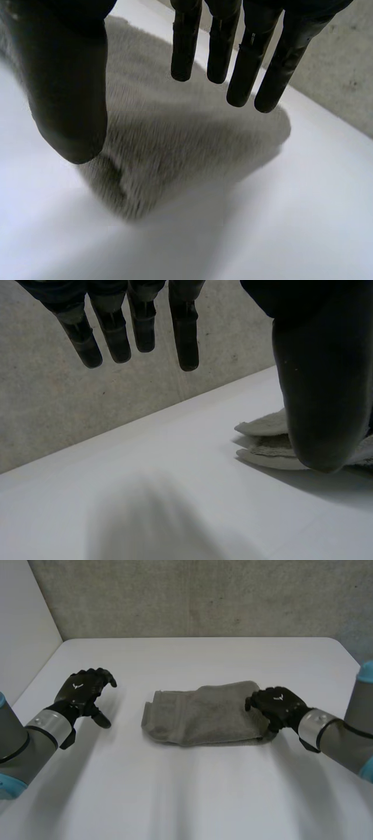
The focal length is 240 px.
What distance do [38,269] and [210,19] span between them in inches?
29.31

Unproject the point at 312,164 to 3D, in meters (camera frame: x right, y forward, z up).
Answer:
(0.200, 0.378, -0.040)

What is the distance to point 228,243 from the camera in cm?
24.0

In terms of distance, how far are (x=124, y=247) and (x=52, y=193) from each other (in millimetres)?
85

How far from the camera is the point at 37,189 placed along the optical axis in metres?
0.214

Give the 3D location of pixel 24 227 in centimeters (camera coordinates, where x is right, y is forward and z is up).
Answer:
(-13.4, 19.2, -7.2)

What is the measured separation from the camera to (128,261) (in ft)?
0.656

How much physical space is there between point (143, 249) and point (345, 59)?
22.43 inches

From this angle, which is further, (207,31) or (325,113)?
(207,31)

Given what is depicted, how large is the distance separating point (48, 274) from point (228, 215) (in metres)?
0.174

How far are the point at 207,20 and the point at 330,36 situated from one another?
358 millimetres

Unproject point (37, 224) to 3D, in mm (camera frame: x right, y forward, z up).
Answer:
(-126, 196, -71)

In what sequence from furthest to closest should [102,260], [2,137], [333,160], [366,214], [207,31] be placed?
1. [207,31]
2. [333,160]
3. [366,214]
4. [2,137]
5. [102,260]

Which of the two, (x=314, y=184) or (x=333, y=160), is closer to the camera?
(x=314, y=184)

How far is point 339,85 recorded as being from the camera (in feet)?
1.768

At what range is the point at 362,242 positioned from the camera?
306 mm

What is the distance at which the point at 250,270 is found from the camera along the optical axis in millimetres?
228

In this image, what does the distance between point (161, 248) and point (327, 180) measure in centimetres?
28.5

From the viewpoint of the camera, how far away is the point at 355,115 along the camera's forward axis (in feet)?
1.739

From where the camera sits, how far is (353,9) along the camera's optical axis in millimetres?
495

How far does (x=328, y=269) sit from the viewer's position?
258 millimetres

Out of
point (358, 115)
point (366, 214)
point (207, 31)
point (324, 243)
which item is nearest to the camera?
point (324, 243)

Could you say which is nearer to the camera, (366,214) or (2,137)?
(2,137)
